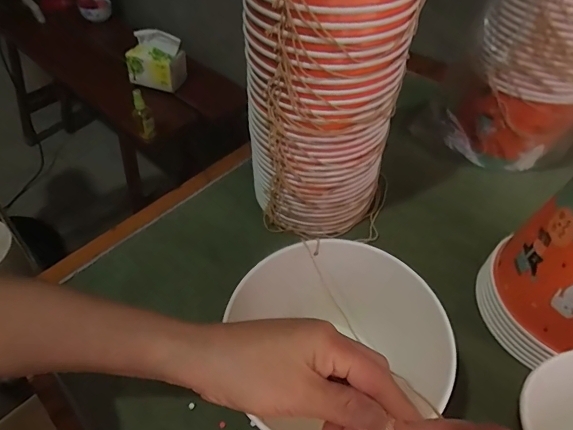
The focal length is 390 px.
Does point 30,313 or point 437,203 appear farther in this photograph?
point 437,203

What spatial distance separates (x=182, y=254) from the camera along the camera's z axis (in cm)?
49.6

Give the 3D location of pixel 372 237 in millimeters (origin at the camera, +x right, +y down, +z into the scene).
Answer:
(110, 28, 509)

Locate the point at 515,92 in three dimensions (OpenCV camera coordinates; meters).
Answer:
(0.282, -0.152, 0.497)

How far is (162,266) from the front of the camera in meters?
0.478

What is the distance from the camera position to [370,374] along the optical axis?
22.8 centimetres

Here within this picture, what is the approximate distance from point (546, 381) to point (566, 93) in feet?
1.165

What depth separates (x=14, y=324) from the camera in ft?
0.848

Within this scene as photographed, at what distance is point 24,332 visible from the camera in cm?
25.8

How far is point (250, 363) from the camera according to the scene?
0.213 m

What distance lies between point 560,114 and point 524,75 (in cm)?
7.8

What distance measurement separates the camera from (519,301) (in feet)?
1.268

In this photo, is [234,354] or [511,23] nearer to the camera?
[234,354]

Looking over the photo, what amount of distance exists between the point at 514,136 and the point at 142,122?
0.761 metres

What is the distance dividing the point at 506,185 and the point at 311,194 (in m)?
0.295

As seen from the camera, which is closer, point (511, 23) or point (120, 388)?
point (120, 388)

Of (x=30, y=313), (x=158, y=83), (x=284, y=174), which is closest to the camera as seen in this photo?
(x=30, y=313)

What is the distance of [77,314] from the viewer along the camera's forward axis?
0.821ft

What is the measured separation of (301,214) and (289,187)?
0.050 m

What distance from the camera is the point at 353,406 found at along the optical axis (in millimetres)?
228

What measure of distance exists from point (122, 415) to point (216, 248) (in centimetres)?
21.5

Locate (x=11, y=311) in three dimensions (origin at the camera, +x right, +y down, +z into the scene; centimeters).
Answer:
(-18.6, 6.5, 26.0)

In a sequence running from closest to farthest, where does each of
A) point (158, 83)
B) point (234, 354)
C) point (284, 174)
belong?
point (234, 354)
point (284, 174)
point (158, 83)
